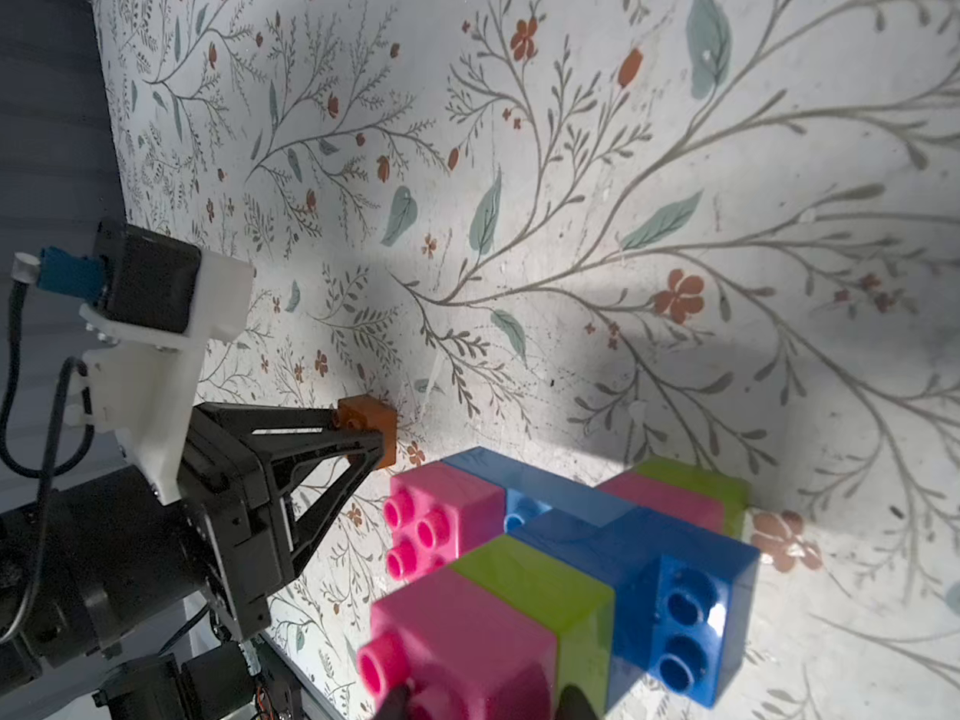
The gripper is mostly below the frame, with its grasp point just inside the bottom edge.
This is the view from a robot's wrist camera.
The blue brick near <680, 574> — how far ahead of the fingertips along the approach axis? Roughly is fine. 0.03 m
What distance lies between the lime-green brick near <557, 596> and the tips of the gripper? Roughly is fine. 0.02 m
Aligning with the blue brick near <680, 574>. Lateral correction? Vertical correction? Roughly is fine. 0.04 m right, 0.01 m up
